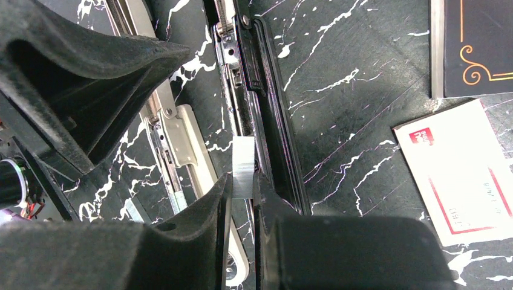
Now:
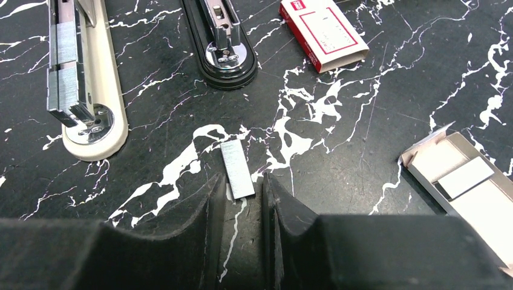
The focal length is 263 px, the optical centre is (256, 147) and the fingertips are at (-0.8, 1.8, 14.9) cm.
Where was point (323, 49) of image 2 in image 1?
[450, 224]
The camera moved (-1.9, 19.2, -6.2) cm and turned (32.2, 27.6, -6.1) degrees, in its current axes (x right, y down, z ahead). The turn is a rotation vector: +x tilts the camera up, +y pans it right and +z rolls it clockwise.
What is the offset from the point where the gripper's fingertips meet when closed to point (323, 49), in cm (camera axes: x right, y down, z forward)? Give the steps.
In image 1: (450, 224)
Lens distortion: small
Without the rotation = (450, 224) rotated by (-32.2, -27.6, 6.1) degrees = (314, 415)
Disparity in y = 415 - 49 = 366 px
Pixels from centre = 415 - 147 = 268 px
Depth = (focal length * move down - pixels from centre * move ahead) / disparity = (263 * 19.2 - 268 * (-6.2)) / 366 = (5049.6 - (-1661.6)) / 366 = 6711.2 / 366 = 18.3 cm
Right of the camera = (x - centre x) * depth / focal length = (323 - 256) * 18.3 / 263 = 4.7 cm
Down from the camera = (y - centre y) * depth / focal length = (49 - 147) * 18.3 / 263 = -6.8 cm
Offset = (right, down, depth) - fingertips = (4.7, -6.8, 18.3) - (-0.8, 1.8, 14.9) = (5.5, -8.6, 3.4) cm
Between the fingers? no
